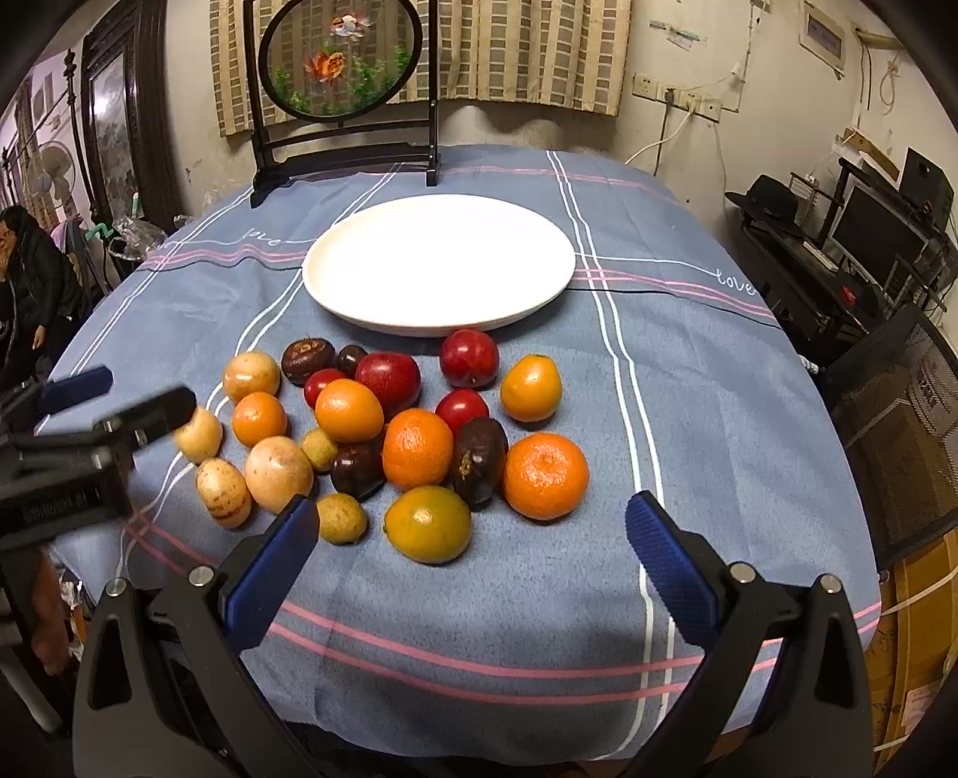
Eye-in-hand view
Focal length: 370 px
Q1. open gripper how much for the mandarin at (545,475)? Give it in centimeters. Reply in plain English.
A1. From the image, the width of the mandarin at (545,475) is estimated at 4.3 centimeters.

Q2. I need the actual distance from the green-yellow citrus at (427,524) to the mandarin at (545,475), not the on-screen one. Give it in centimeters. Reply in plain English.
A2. The segment joining the green-yellow citrus at (427,524) and the mandarin at (545,475) has a length of 6.1 centimeters.

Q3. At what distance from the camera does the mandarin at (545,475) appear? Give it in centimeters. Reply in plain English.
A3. In this image, the depth of the mandarin at (545,475) is roughly 17.3 centimeters.

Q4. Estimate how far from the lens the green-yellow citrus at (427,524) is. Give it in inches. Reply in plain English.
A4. The green-yellow citrus at (427,524) lies at roughly 6.2 inches from the camera.

